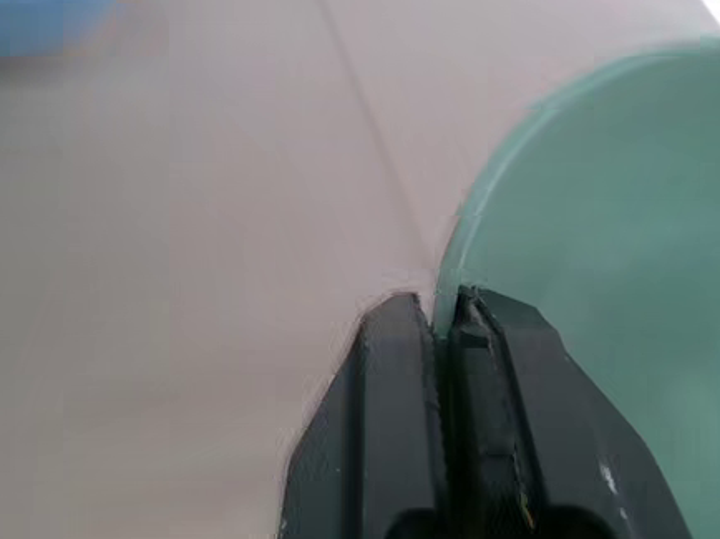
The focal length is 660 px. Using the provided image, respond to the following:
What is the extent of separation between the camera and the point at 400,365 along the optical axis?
0.072 metres

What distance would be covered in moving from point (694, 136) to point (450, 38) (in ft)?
0.954

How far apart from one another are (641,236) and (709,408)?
4.0 cm

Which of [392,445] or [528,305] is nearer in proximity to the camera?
[392,445]

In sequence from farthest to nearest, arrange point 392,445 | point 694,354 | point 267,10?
point 267,10
point 694,354
point 392,445

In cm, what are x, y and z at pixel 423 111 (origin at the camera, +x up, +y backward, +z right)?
(8.4, -34.3, 3.4)

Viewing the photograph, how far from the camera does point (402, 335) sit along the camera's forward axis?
77 millimetres

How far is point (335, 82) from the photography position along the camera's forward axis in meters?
0.329

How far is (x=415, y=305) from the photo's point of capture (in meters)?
0.085

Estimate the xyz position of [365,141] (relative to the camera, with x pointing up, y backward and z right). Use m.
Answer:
(0.062, -0.317, 0.003)

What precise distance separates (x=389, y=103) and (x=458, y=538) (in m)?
0.289

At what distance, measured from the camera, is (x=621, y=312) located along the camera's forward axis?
4.98 inches

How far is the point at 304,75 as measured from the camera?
322 millimetres

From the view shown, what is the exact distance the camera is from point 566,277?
120mm

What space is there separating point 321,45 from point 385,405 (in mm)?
302

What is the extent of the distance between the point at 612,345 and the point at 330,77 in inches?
9.47

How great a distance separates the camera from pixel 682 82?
11.1 cm

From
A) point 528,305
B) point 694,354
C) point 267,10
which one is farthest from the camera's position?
point 267,10

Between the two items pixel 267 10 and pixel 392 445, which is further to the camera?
pixel 267 10

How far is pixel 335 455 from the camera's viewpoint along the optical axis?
0.212 ft

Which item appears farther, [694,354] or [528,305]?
[694,354]

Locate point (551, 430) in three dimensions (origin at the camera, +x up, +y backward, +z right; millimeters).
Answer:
(-16, -64, 19)

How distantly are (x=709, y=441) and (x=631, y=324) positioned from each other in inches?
1.19
